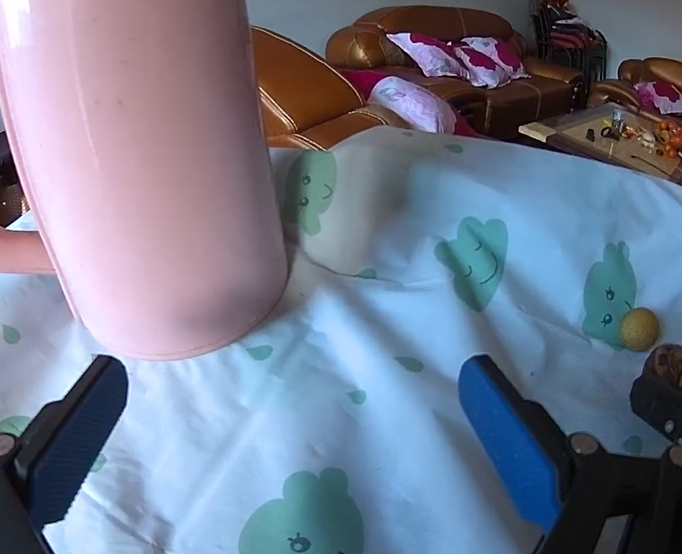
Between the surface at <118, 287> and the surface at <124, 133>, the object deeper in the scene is the surface at <118, 287>.
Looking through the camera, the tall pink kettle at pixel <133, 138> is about 132mm away.
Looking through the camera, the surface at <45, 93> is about 110mm away.
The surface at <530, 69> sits 2746mm from the camera.
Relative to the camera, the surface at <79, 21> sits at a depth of 98mm.
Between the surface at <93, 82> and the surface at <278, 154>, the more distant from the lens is the surface at <278, 154>.
